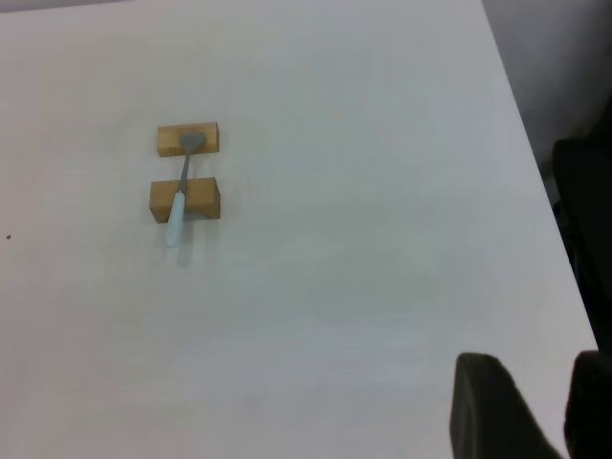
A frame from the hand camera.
> In this picture, how far from the camera is the spot at pixel 234,275?
0.541 m
> Measure the spot at pixel 316,53 to the spot at pixel 257,344, straight line.
0.362 m
> When you look at this picture and think about how far things are from the camera, which would you say is nearer, the spot at pixel 14,309 or the spot at pixel 316,53?
the spot at pixel 14,309
> I want to know how far the spot at pixel 542,219 is from the camera.
0.566 m
> Looking at this photo, is the spot at pixel 365,418 farther from the camera than the spot at pixel 491,392?
yes
